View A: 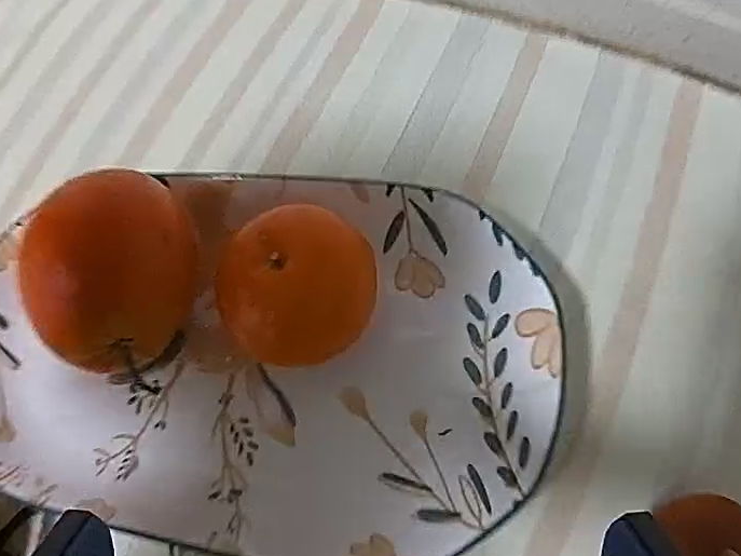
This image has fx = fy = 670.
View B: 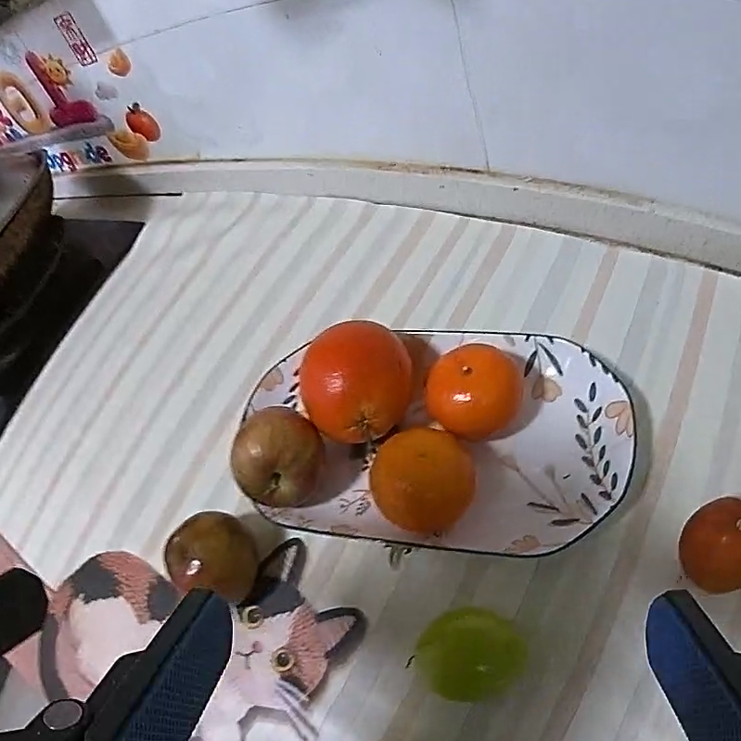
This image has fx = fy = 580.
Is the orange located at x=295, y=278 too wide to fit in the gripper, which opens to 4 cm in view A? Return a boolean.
true
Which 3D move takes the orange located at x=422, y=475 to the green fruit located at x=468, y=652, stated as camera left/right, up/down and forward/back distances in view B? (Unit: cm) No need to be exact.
right by 2, then down by 9, then back by 4
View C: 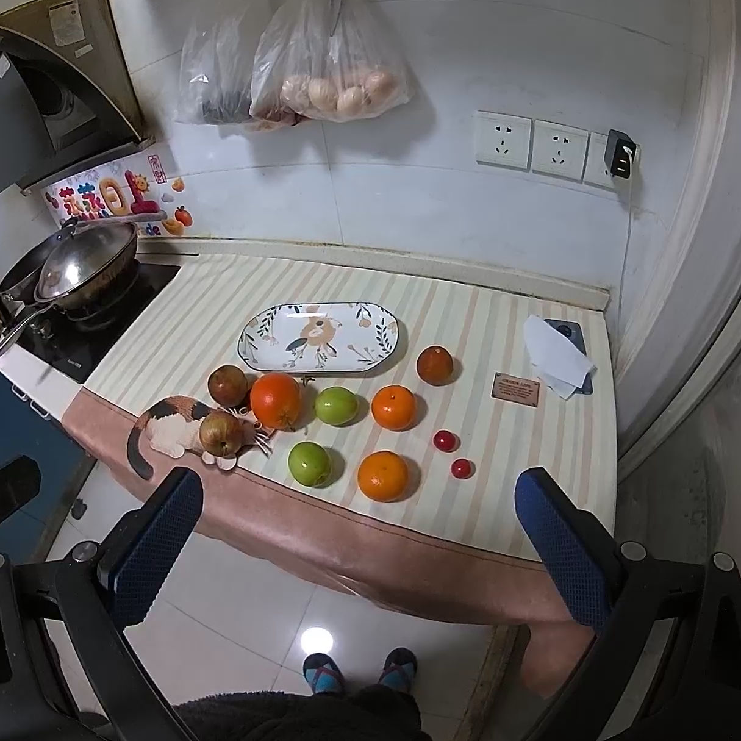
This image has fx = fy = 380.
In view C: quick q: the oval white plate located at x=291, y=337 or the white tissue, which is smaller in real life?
white tissue
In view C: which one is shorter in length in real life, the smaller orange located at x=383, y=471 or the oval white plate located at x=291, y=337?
smaller orange
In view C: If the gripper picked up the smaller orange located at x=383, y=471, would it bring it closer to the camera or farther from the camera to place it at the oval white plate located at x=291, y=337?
farther
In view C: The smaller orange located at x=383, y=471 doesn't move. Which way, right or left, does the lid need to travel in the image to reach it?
right
